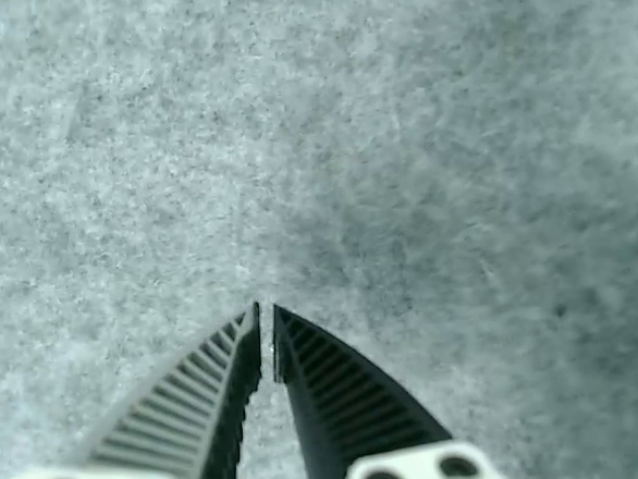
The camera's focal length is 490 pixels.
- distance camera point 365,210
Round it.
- 15 cm
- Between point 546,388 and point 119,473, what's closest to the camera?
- point 119,473
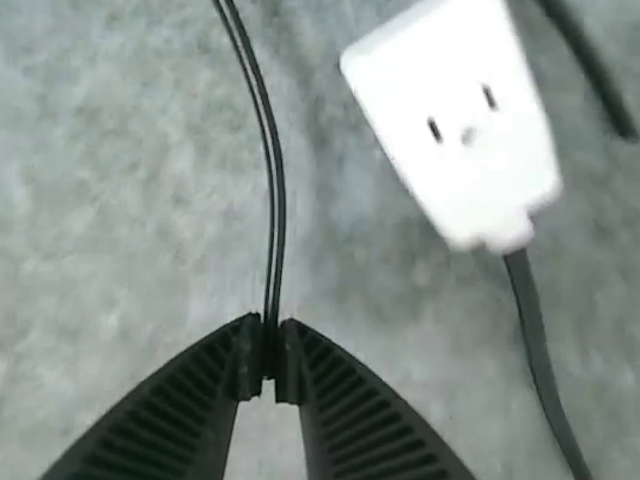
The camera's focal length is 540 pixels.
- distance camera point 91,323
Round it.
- 14 cm
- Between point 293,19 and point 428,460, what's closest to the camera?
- point 428,460
